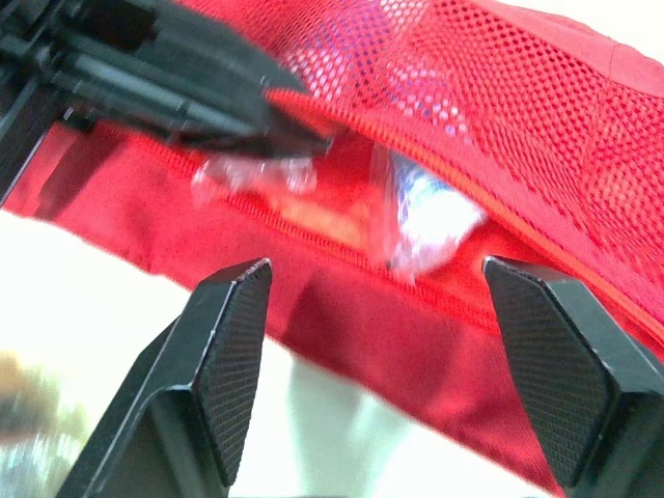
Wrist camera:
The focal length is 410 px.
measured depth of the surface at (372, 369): 11.9 centimetres
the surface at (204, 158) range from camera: 13.2 centimetres
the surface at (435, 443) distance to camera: 11.2 centimetres
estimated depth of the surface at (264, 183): 13.1 centimetres
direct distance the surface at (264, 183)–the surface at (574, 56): 11.7 centimetres
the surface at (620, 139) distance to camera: 13.0 centimetres
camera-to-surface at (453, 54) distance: 13.4 centimetres
